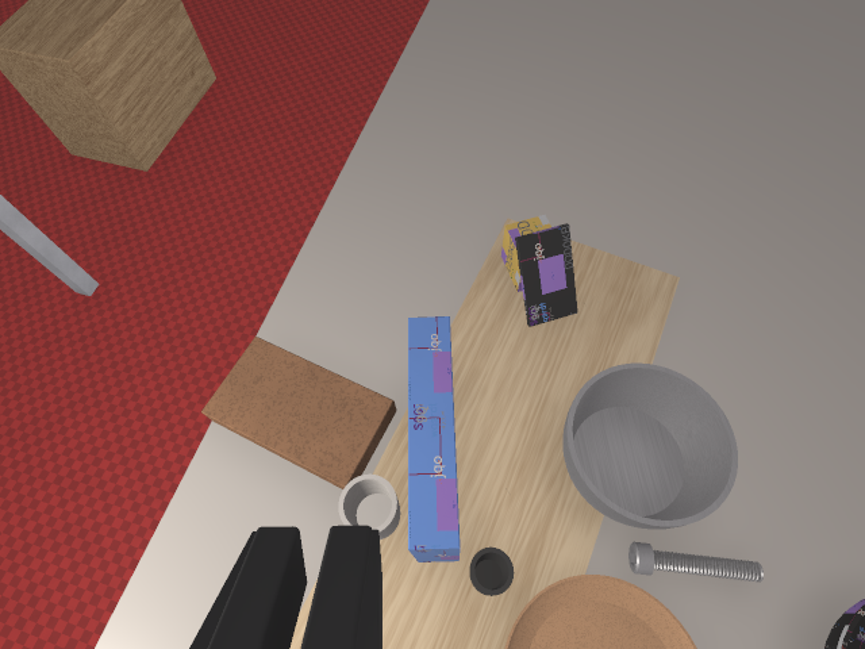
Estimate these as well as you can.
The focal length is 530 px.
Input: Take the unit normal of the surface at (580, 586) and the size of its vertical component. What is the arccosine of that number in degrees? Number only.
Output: 28
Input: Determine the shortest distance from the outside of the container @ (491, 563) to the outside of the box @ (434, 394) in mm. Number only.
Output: 10
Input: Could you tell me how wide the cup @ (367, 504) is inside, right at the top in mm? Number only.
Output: 40
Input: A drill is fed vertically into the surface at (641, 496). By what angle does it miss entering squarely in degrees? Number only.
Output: 0
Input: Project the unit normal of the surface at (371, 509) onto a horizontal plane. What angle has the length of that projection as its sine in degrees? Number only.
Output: 0
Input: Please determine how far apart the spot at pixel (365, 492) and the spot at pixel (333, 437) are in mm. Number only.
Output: 58
